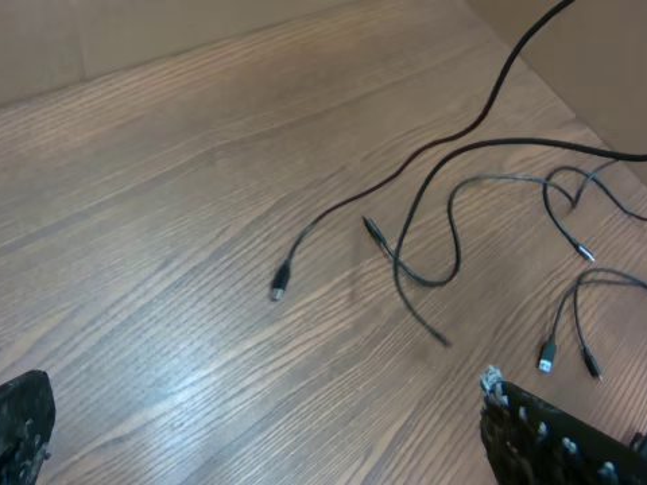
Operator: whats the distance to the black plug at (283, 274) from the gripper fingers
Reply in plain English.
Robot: Something like 409 millimeters.
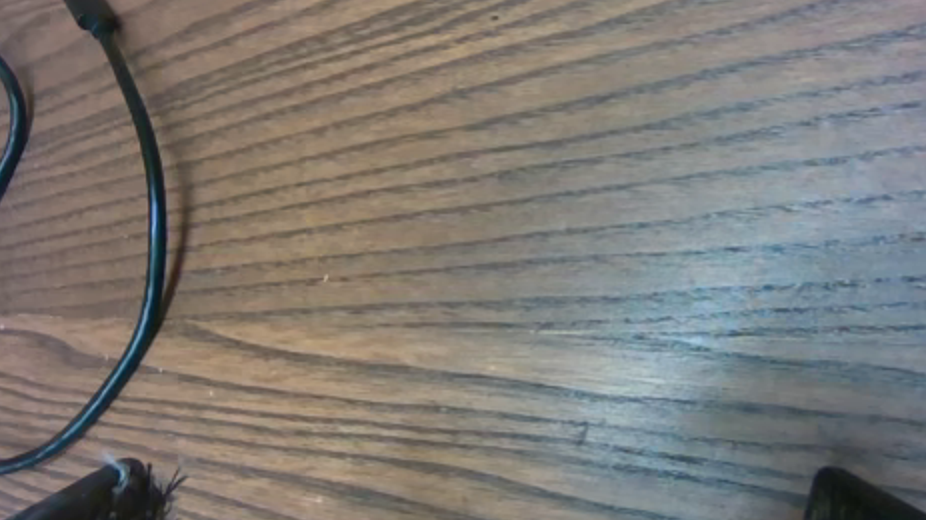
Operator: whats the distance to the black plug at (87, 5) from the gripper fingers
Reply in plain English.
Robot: Something like 238 millimeters.
